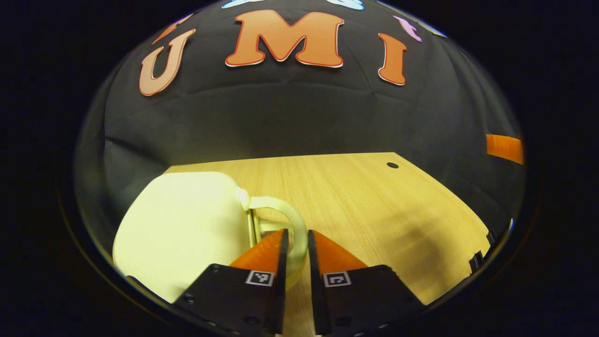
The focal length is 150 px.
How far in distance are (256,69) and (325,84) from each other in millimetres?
244

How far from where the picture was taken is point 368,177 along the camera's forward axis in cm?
47.2

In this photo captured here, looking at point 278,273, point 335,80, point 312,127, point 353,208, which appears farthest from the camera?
point 312,127

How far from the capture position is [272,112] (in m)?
0.486

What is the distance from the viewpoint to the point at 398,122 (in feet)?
1.877

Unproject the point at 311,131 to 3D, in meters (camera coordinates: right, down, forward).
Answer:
(0.047, -0.174, 0.562)

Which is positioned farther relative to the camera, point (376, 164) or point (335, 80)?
point (376, 164)

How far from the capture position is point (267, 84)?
16.27 inches

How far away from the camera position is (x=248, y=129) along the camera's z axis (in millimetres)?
517

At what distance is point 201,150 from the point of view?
535 mm

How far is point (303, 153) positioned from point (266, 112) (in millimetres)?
247

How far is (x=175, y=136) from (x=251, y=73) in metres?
0.427

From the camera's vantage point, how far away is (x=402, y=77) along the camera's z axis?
41.0 centimetres

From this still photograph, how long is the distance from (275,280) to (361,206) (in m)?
0.341

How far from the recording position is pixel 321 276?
2.62 inches

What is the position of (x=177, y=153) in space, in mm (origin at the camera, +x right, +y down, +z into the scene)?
(-556, -91, 513)

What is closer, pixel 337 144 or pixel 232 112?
pixel 232 112
